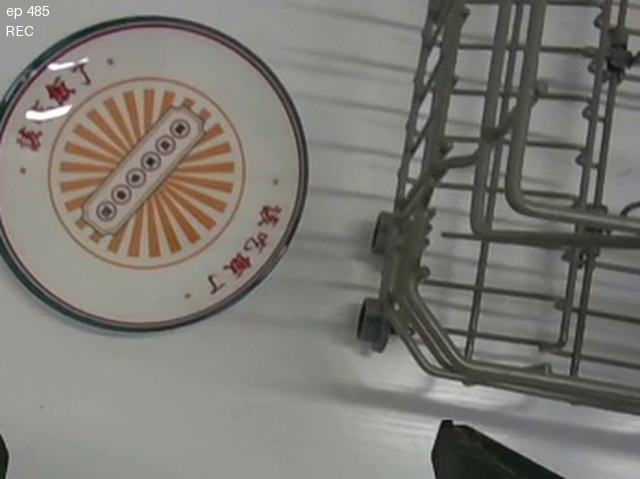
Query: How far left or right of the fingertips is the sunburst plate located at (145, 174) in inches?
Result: Left 2.2 inches.
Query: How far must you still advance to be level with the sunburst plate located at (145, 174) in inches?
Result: Approx. 11.5 inches.
